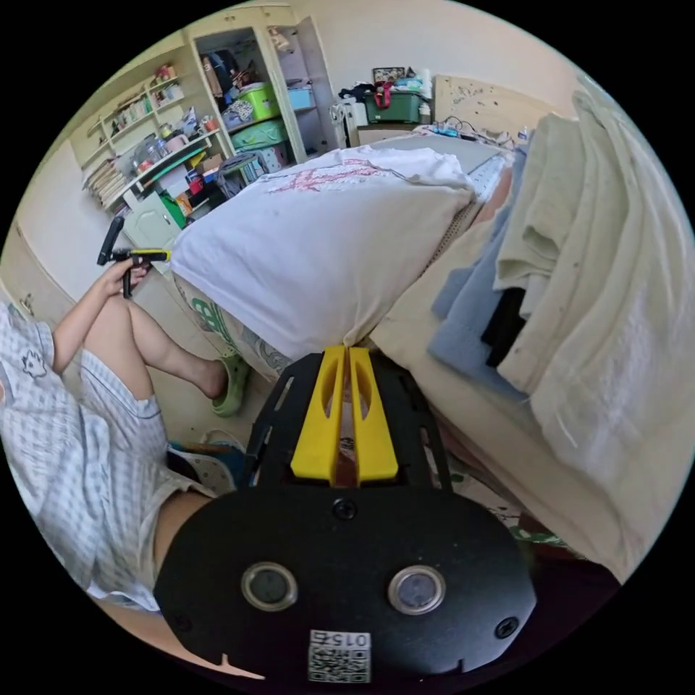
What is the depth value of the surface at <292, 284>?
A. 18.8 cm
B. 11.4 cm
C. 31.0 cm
C
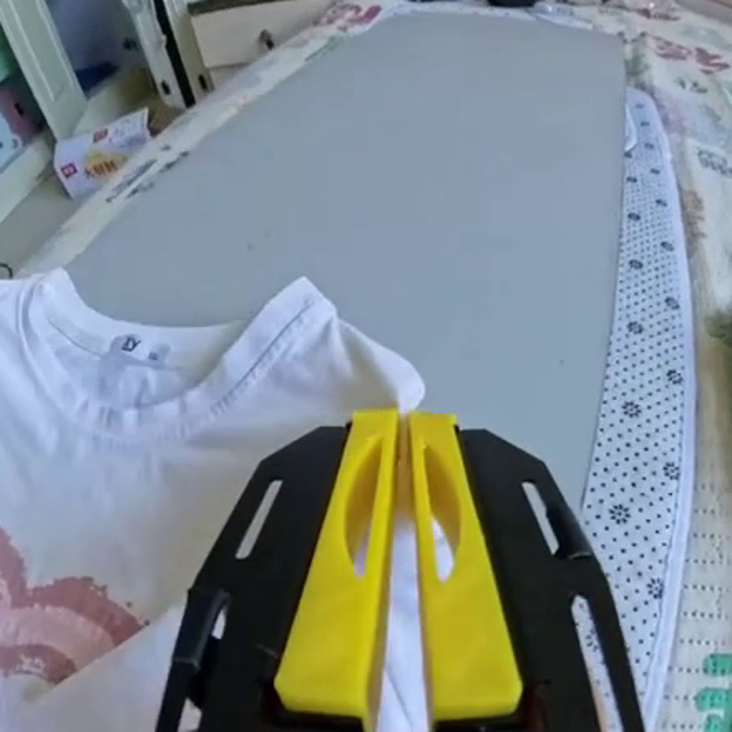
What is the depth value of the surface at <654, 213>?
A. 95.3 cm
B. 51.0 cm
B
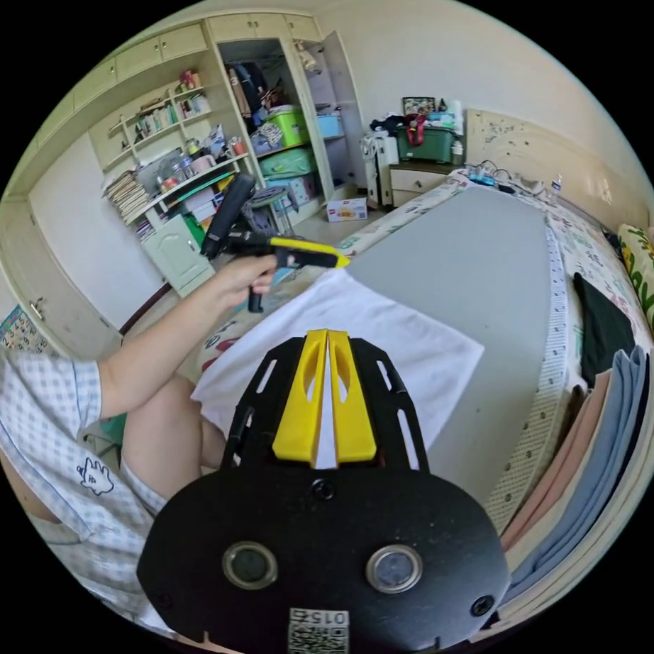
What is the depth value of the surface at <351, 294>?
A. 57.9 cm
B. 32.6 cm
A
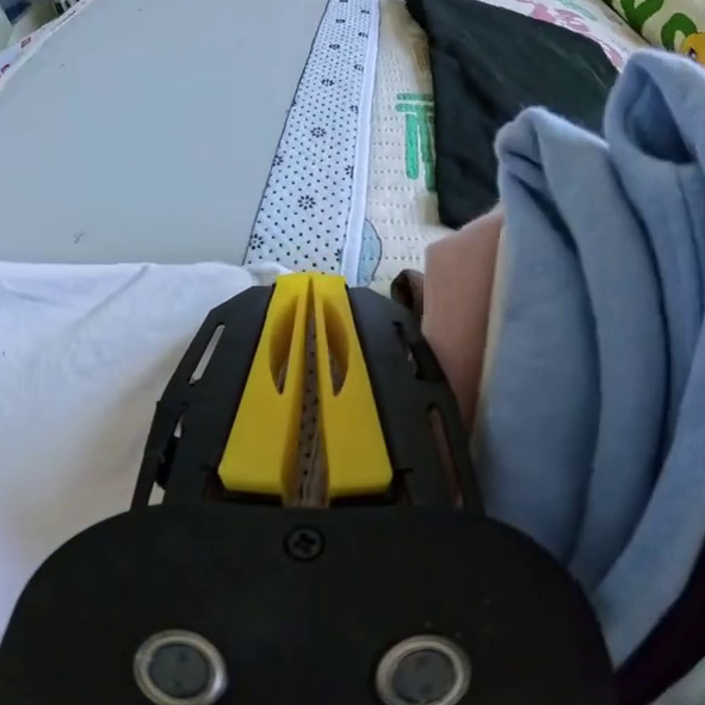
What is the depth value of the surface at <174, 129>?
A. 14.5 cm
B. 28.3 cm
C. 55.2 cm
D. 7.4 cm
B
